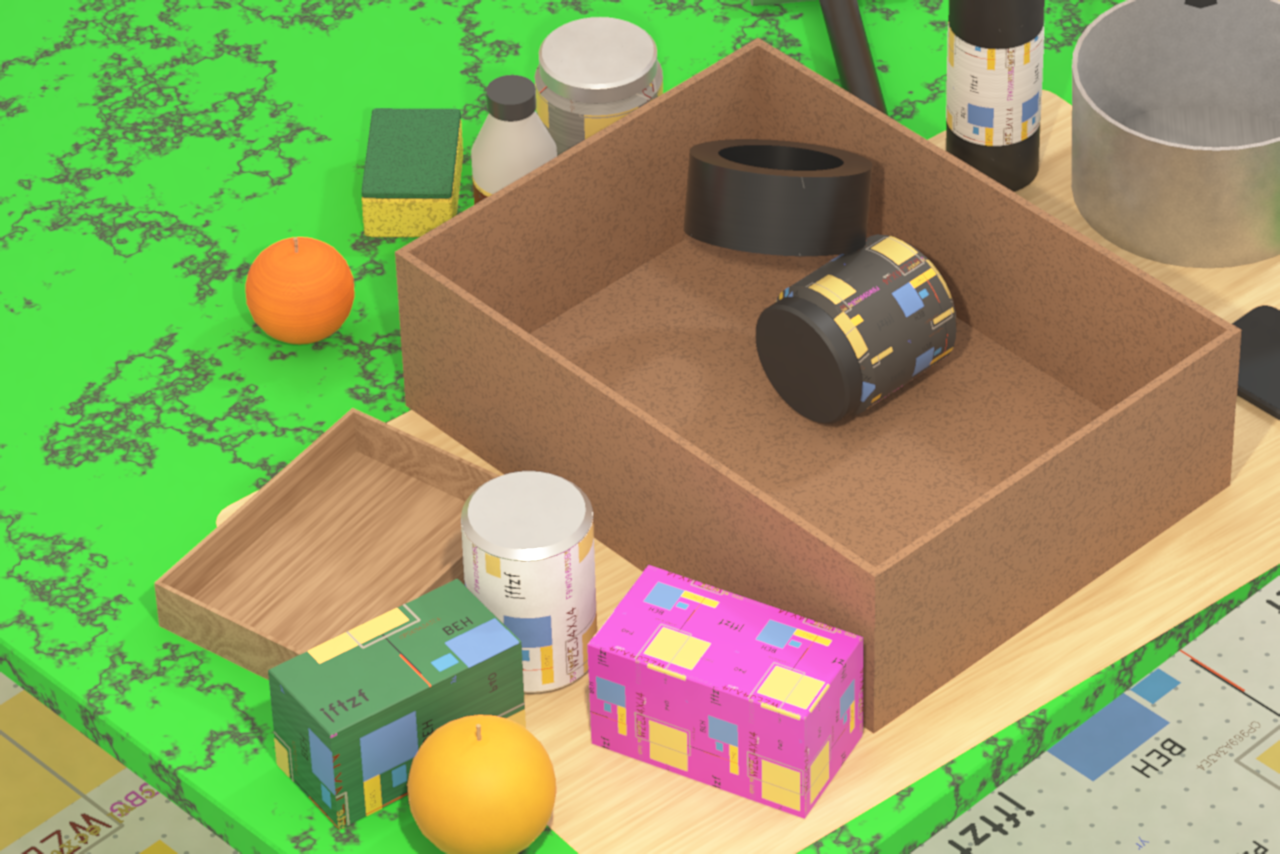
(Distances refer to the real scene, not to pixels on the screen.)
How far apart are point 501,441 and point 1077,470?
0.36m

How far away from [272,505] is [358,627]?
18.6 cm

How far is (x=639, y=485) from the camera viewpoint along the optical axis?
2.94 meters

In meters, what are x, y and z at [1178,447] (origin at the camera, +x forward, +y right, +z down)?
(2.962, 0.313, 0.012)

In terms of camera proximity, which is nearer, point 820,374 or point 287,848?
point 287,848

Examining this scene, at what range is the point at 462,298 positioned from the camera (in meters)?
2.99

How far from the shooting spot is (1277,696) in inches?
152.62

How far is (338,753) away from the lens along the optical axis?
279.0 centimetres

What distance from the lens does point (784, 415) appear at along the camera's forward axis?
10.103 feet

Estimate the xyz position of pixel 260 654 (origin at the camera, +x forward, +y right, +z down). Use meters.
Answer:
(2.909, -0.216, 0.130)

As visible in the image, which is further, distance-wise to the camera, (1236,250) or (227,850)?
(227,850)

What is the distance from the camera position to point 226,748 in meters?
2.88

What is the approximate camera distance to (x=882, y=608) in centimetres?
281.7

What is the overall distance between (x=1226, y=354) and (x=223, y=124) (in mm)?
728

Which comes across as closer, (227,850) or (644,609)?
(644,609)

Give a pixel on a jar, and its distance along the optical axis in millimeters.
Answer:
(856, 330), 3019 millimeters

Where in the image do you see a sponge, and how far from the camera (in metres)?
(411, 171), 3.213 metres

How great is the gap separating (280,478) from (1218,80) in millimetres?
697

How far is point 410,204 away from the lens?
126.12 inches
